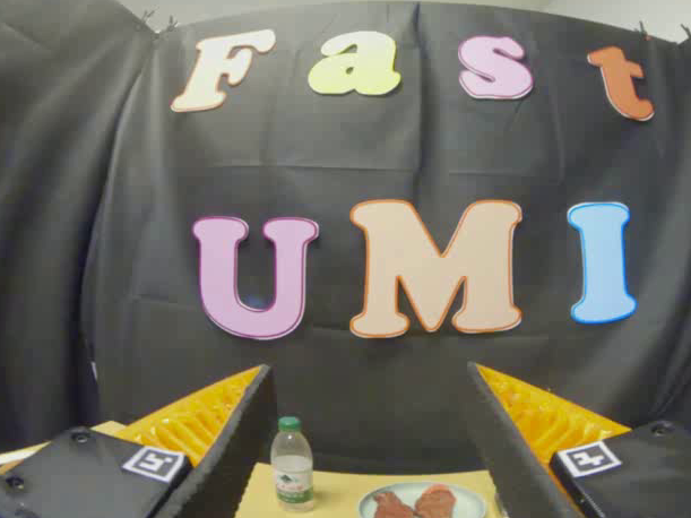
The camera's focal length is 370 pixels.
<question>Which is at less depth: the spot at <173, 458> or the spot at <510, 230>?</question>
<answer>spot at <173, 458></answer>
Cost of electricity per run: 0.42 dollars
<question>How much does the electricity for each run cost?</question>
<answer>The electricity costs 0.42 dollars per run.</answer>
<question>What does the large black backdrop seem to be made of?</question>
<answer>Fabric</answer>
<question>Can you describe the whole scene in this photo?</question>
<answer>Two gripper fingers with yellow-orange ribbed inner parts reach in from the lower corners over a yellowish surface holding a bottle and a plate of food. Behind them hangs a black backdrop with large colourful letters spelling "Fast UMI".</answer>
<question>Can you estimate how far the spot at <149, 77> is from the square marker at pixel <154, 462>? (Unit: metres)</question>
<answer>1.238</answer>
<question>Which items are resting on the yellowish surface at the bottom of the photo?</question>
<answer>A clear bottle with a green cap and a plate with reddish, meat-like pieces are resting on it.</answer>
<question>Compare the depth of the spot at <350, 193> and the square marker at pixel <154, 462>. Which is farther?</question>
<answer>spot at <350, 193></answer>
<question>Tell me the distance between the camera and the spot at <485, 338>. (Unit: metres)</question>
<answer>0.703</answer>
